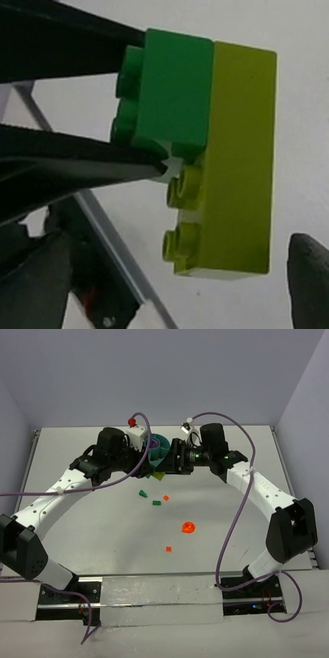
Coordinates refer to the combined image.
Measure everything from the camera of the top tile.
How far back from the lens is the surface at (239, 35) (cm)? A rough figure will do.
45 centimeters
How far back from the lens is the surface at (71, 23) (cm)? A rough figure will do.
16 centimeters
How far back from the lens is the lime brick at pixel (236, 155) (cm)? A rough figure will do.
15 centimeters
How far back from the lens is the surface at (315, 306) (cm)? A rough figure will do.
11 centimeters
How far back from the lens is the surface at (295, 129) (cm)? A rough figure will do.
40 centimeters
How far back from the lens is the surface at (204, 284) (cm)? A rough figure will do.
48 centimeters
